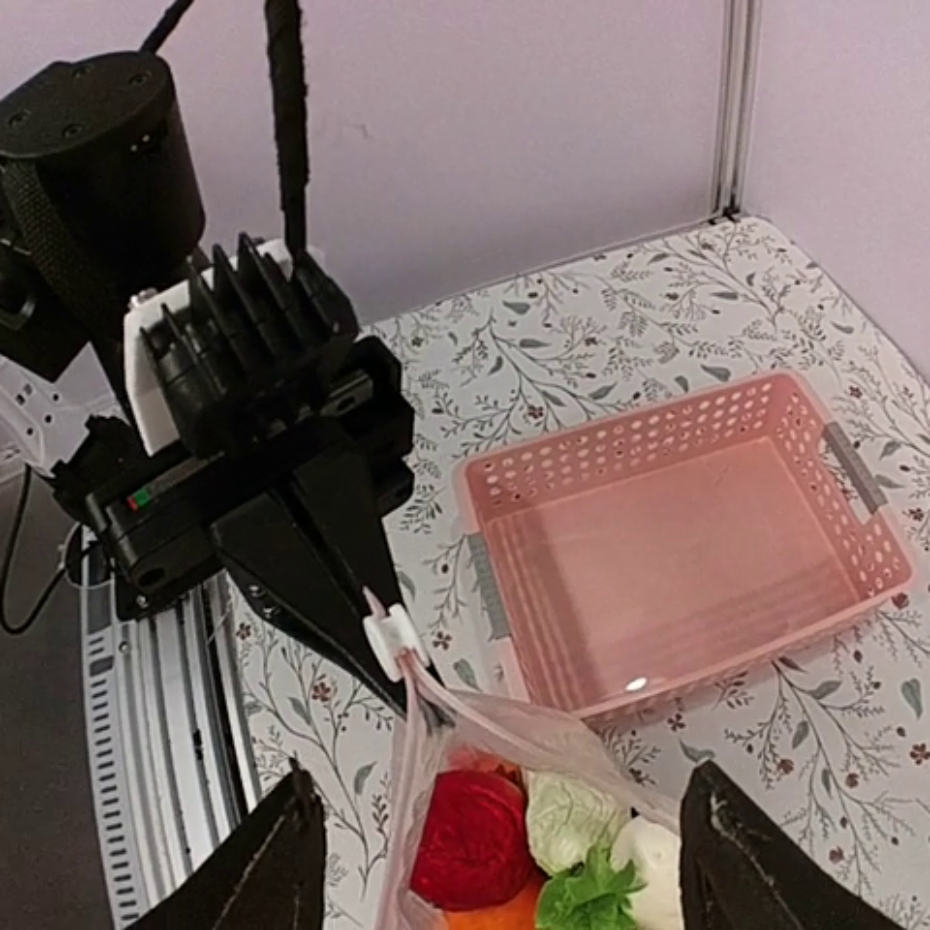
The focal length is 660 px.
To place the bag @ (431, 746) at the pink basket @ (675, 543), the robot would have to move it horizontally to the right in the image.
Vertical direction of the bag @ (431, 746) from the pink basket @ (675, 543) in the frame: down
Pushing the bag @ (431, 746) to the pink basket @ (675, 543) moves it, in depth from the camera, farther
